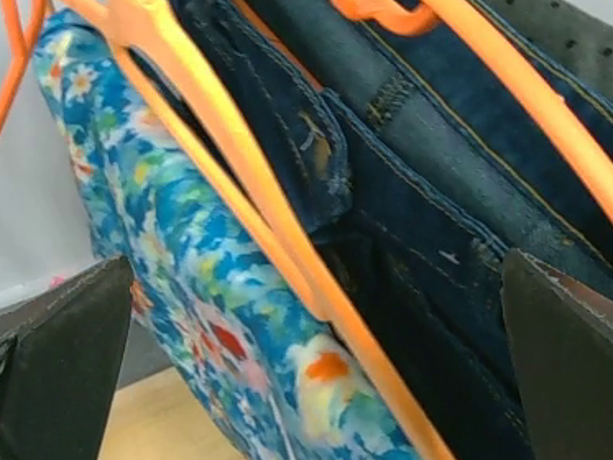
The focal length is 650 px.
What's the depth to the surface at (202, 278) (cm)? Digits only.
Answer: 27.7
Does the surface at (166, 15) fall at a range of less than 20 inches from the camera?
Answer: Yes.
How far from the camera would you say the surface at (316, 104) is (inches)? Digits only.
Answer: 9.5
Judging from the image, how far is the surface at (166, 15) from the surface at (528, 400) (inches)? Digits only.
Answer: 5.1
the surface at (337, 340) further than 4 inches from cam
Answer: Yes.
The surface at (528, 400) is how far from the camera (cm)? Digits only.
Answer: 13.2
